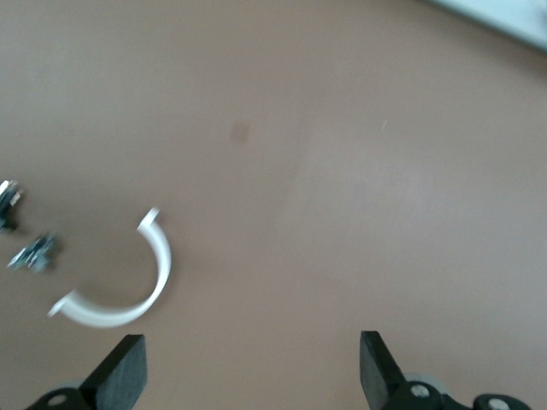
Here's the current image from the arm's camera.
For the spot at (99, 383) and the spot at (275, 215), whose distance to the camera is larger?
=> spot at (275, 215)
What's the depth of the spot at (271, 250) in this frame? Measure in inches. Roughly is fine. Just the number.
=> 21
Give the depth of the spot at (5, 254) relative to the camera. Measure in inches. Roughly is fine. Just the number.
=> 20
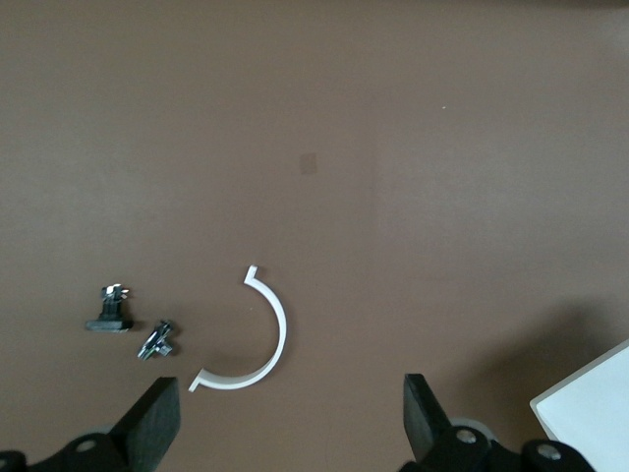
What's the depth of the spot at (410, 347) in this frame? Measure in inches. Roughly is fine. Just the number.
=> 22
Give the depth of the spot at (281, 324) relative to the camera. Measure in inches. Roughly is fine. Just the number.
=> 21
